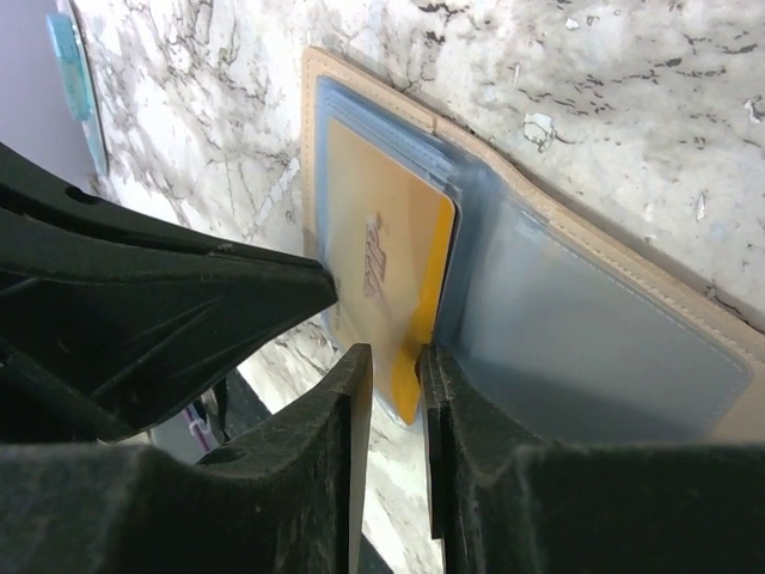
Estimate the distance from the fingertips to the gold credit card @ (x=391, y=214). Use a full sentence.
The straight-line distance between the gripper tips and the gold credit card @ (x=391, y=214) is 0.040 meters.
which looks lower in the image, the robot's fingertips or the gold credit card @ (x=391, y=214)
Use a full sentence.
The robot's fingertips are lower in the image.
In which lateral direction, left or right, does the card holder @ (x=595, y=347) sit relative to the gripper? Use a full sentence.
In the photo, the card holder @ (x=595, y=347) is found to the right of the gripper.
